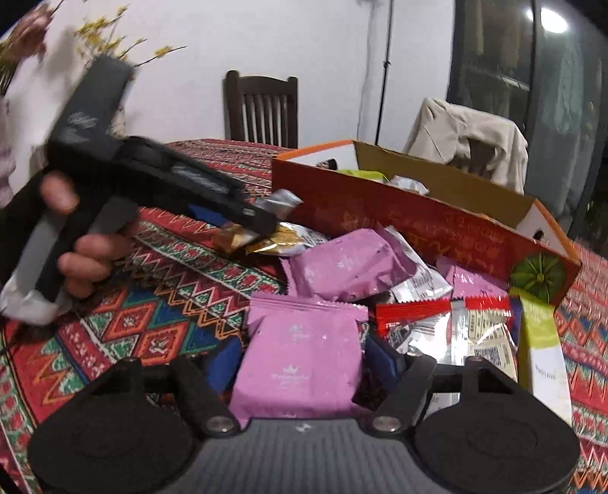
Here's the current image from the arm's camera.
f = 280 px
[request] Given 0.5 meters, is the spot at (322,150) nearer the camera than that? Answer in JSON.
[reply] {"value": true}
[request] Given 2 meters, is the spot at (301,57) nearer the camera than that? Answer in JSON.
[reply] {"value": true}
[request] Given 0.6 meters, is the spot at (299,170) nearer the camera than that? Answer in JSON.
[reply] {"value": true}
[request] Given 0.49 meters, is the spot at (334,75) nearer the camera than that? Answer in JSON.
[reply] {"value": false}
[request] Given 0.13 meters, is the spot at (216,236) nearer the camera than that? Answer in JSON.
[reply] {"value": false}
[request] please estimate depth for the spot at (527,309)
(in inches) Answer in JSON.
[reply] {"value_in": 7.0}
